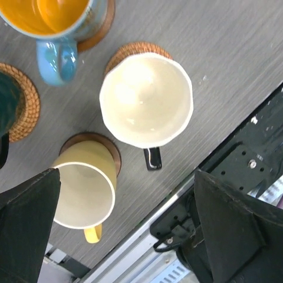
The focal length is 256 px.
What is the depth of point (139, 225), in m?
0.414
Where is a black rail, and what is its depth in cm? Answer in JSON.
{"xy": [258, 146], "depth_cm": 36.5}
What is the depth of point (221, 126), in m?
0.357
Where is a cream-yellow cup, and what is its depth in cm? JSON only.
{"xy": [84, 188], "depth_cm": 32.0}
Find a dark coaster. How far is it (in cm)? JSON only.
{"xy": [100, 141], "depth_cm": 35.6}
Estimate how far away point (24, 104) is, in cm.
33.0
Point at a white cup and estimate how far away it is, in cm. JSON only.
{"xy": [145, 99], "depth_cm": 32.6}
